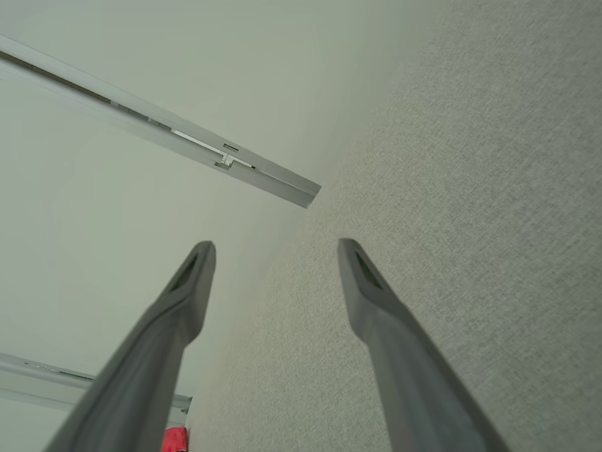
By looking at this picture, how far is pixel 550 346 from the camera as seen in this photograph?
0.15 metres

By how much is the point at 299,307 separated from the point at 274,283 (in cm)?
10.8

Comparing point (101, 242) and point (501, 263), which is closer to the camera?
point (501, 263)

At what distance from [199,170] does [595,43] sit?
2.232 ft

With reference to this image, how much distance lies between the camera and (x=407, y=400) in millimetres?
63

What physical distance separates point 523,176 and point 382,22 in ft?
1.82

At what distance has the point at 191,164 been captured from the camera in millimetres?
713

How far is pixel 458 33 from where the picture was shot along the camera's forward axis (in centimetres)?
30.0

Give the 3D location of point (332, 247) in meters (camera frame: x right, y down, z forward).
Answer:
(0.034, 0.023, 0.340)

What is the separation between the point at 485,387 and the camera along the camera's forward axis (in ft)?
0.54

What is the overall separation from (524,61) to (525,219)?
11.6 cm

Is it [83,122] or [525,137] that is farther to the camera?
[83,122]

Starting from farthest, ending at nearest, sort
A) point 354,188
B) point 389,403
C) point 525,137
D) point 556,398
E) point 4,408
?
point 4,408
point 354,188
point 525,137
point 556,398
point 389,403

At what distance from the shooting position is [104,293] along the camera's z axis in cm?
88.0

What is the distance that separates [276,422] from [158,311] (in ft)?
0.96

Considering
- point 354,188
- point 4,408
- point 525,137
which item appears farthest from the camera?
point 4,408

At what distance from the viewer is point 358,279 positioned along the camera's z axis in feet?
0.30

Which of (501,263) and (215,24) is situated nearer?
(501,263)

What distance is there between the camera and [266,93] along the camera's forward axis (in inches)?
25.40

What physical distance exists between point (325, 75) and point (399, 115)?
367mm

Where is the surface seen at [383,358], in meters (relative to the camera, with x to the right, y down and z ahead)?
(0.019, 0.031, 0.074)

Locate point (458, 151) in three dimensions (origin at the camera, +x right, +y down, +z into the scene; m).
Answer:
(0.114, -0.054, 0.238)

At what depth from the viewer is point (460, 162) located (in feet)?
0.76
